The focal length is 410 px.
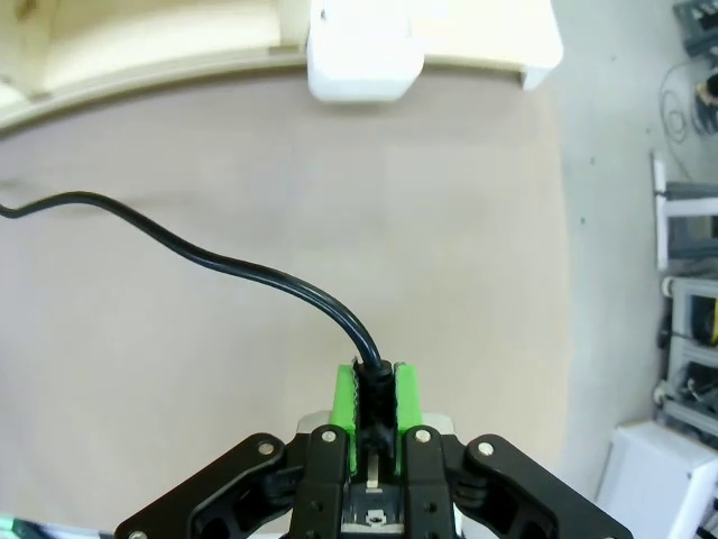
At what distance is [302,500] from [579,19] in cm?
191.8

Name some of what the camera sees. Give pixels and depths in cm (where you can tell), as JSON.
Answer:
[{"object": "small white block", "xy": [366, 51], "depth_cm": 22.0}, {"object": "cable", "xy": [224, 263]}]

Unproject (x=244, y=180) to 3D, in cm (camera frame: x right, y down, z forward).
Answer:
(-9.1, -7.8, 30.4)

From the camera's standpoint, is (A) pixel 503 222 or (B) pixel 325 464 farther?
(A) pixel 503 222

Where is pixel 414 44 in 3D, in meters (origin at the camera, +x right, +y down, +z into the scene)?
(0.034, -0.146, 0.223)

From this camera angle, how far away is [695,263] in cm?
146.8

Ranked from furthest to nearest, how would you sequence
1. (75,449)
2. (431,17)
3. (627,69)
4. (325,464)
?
(627,69)
(75,449)
(431,17)
(325,464)

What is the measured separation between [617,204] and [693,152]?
0.70 m

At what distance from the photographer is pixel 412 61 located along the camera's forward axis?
223mm

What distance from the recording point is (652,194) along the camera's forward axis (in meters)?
1.41

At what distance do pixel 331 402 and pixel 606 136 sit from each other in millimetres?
1586

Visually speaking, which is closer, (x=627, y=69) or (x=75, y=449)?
(x=75, y=449)

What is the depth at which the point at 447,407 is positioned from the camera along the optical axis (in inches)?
13.71

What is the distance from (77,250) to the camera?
0.936 ft

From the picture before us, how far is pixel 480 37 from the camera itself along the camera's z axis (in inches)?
10.57

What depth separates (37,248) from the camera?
0.911ft

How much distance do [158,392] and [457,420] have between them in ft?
0.87

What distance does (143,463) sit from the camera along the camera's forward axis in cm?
30.8
